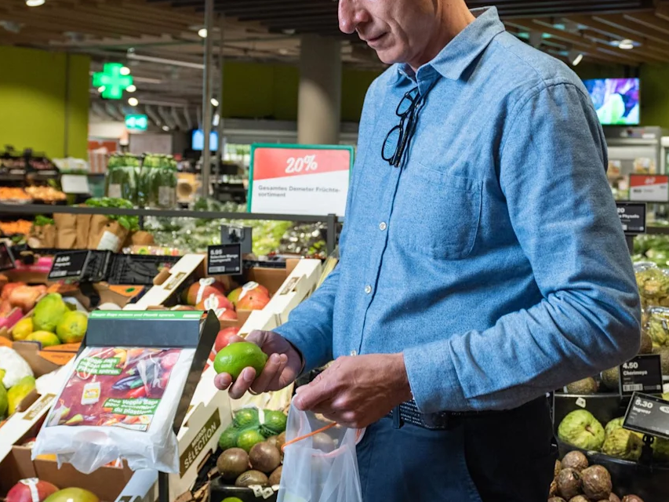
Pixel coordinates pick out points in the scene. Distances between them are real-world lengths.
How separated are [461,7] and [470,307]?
429 millimetres

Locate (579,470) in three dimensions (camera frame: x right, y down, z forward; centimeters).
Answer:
(67, 60, 274)

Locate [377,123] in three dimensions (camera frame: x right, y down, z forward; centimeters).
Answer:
(7, -20, 158)

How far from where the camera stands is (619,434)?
2.92 m

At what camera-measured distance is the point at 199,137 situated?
20145 millimetres

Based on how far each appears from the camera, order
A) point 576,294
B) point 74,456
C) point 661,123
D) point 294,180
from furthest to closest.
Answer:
point 661,123 → point 294,180 → point 74,456 → point 576,294

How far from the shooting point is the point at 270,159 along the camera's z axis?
4.18 m

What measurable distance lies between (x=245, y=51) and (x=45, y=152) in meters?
3.53

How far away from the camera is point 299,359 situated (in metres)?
1.57

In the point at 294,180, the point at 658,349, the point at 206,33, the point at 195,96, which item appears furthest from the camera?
the point at 195,96

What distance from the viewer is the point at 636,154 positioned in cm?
1423

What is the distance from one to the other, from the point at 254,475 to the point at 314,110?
9.90m

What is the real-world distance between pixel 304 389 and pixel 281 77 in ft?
57.7

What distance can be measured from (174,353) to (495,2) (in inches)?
334

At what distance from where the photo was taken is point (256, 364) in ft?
4.66

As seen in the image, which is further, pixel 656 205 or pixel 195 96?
pixel 195 96

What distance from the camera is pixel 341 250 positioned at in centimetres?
156

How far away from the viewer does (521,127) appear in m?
1.24

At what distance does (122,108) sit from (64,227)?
786 inches

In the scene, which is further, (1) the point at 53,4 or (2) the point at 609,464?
(1) the point at 53,4

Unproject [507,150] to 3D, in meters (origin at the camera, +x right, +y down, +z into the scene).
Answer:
(0.22, -0.13, 1.26)

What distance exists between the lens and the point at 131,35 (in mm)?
13077

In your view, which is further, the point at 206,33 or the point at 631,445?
the point at 206,33
